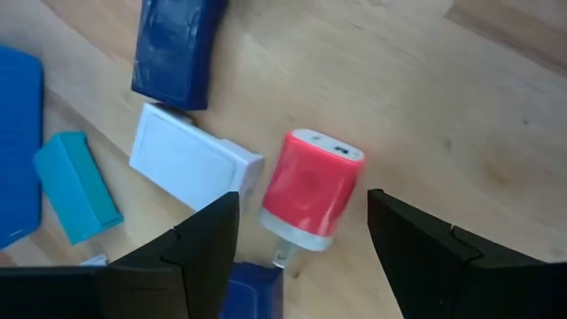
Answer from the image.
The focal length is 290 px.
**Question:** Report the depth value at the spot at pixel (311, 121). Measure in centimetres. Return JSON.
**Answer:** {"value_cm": 12.1}

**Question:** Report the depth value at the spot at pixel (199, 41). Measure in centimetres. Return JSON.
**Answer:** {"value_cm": 12.2}

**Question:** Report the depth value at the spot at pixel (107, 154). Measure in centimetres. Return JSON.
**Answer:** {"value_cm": 17.5}

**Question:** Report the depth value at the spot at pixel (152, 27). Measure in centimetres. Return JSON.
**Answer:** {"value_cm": 12.6}

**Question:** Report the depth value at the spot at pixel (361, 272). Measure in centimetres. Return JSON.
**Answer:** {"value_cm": 12.3}

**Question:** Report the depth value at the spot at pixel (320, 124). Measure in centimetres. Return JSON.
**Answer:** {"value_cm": 11.9}

